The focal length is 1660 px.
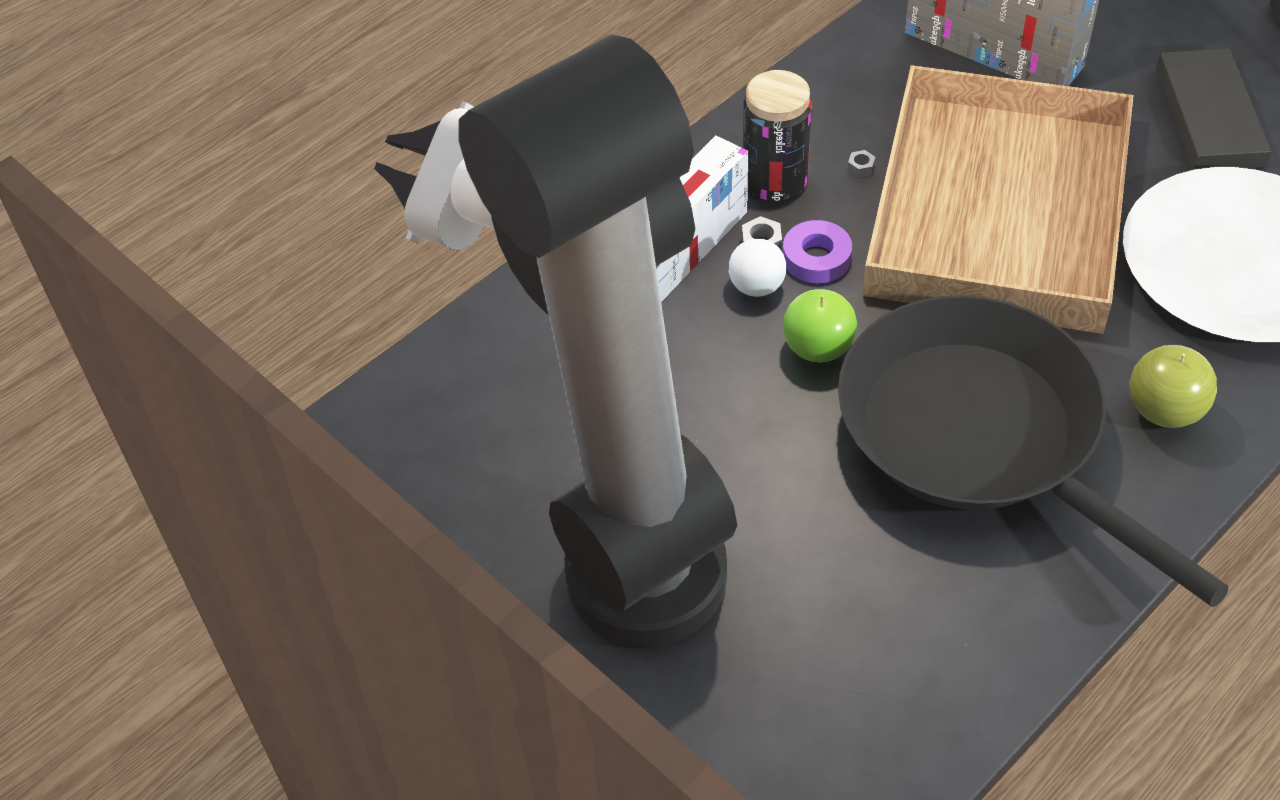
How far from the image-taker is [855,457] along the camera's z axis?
1.527 meters

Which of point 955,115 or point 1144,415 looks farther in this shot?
point 955,115

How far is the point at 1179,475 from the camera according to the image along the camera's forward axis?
4.923 feet

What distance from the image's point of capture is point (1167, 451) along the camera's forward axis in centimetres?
151.7

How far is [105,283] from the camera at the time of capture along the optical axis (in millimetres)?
1125

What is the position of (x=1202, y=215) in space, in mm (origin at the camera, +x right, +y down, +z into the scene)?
(571, -187, 1690)

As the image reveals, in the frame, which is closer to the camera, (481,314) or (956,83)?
(481,314)

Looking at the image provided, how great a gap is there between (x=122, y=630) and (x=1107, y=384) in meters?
1.388

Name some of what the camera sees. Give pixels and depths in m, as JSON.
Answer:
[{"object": "box", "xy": [1212, 109], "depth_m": 1.759}, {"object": "tray", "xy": [1003, 196], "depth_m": 1.720}]

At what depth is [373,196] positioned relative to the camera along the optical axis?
2773 mm

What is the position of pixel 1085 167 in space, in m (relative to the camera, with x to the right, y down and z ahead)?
(0.466, -0.243, 1.741)

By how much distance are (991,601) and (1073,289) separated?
1.224ft

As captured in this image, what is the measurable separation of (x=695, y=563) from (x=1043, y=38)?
0.740 m

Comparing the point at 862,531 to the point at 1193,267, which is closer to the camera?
the point at 862,531

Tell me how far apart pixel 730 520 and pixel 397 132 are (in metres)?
1.676

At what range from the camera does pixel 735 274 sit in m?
1.622

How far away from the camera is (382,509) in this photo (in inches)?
38.87

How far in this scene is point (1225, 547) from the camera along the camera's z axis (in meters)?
2.288
